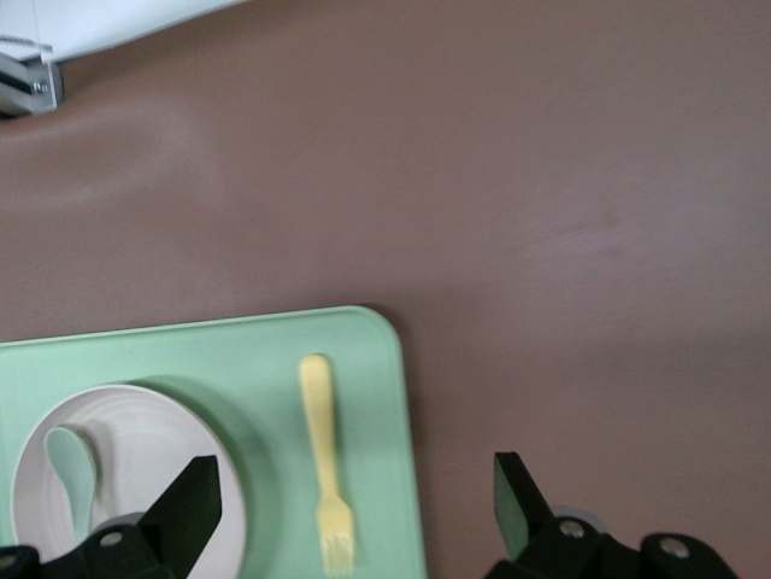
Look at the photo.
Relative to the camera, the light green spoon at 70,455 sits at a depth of 36.6 cm.
